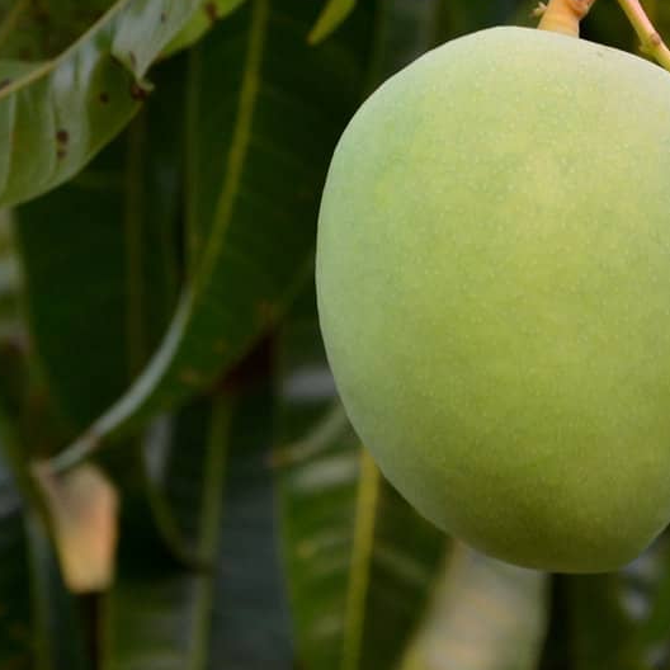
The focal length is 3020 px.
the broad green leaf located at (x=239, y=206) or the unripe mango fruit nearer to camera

The unripe mango fruit

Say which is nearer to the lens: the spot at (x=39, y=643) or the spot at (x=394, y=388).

The spot at (x=394, y=388)

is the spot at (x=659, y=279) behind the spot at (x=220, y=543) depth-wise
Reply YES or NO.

NO

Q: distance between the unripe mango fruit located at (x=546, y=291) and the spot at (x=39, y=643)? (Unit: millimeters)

328 mm

